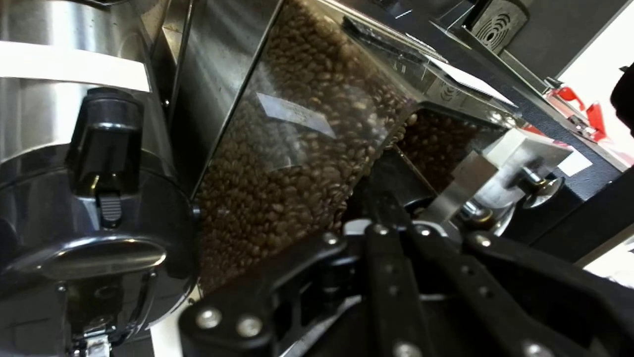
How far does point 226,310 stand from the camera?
0.258ft

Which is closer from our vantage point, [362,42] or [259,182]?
[362,42]

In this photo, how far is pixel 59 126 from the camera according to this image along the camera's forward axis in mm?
244

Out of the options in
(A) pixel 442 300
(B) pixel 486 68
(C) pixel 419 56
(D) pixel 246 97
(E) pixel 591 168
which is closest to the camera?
(A) pixel 442 300

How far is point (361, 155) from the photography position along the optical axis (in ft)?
0.63

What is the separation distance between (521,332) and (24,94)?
1.034 ft

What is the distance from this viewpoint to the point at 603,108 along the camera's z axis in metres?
0.52

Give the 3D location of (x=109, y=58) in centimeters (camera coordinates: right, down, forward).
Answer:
(-17.4, -10.1, 30.4)

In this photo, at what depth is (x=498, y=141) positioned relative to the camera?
236 mm

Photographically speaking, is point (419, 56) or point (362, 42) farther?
point (419, 56)

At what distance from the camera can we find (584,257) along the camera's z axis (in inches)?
13.45

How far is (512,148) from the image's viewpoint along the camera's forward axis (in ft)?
0.75

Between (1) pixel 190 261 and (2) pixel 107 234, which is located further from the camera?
(1) pixel 190 261

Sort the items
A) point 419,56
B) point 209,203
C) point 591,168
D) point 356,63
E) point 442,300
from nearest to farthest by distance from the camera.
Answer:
point 442,300 < point 356,63 < point 419,56 < point 209,203 < point 591,168

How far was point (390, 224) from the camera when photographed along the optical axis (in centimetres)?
13.1

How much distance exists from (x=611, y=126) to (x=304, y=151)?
50.6cm

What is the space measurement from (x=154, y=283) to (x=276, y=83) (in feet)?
0.52

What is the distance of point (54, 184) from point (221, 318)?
0.643ft

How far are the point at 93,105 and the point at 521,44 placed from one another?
849mm

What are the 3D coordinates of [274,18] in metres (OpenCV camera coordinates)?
(-0.031, -0.115, 0.261)

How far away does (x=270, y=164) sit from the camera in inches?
10.09

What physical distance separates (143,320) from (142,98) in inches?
6.81

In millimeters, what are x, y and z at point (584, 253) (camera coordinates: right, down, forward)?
(252, 70, 343)
